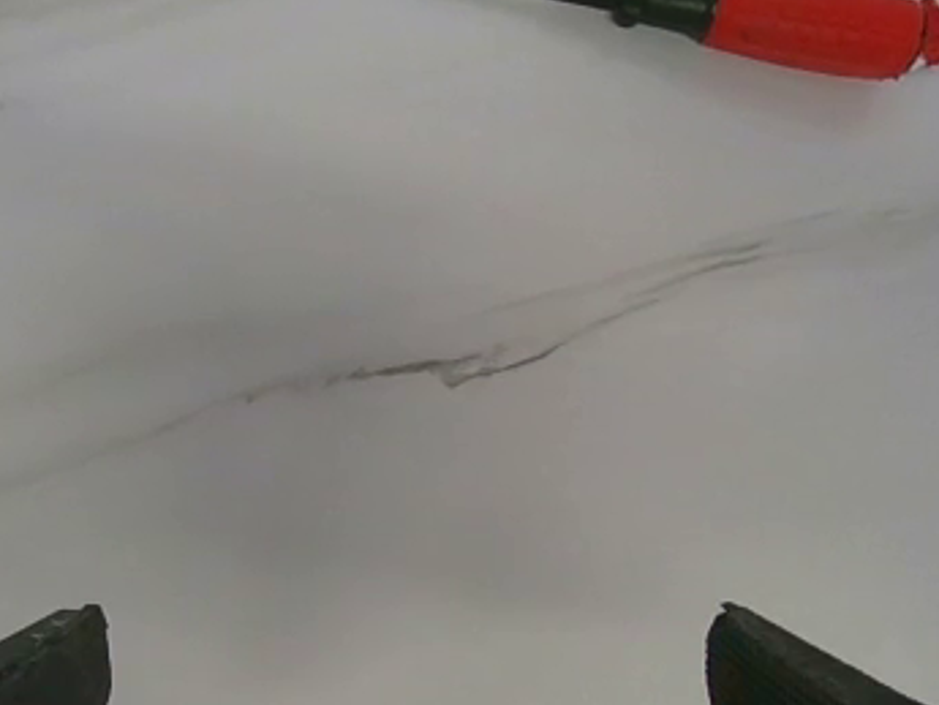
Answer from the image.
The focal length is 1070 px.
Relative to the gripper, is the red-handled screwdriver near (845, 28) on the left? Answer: No.
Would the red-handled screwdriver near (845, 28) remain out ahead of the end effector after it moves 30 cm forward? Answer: No.
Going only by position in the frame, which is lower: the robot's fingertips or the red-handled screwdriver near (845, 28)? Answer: The robot's fingertips.
